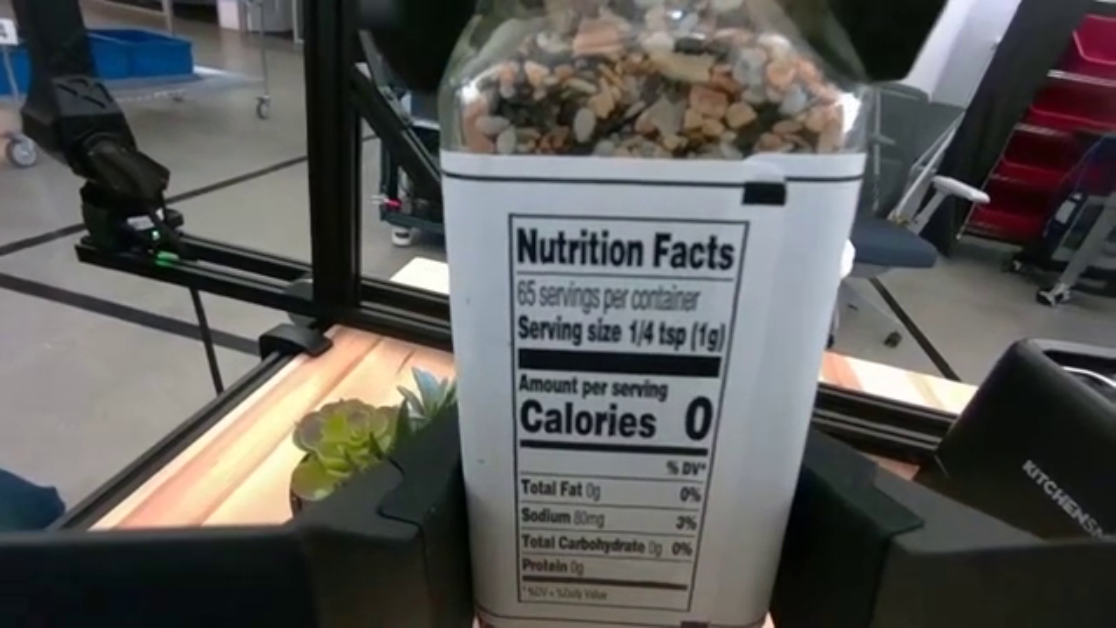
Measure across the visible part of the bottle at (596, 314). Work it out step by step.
Real size ≈ 4.2 cm
Endpoints: (452, 314), (830, 314)
Size in the image = 830 - 452 = 378 px
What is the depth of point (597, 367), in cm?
6.4
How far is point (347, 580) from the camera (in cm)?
3.9
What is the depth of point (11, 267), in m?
1.845
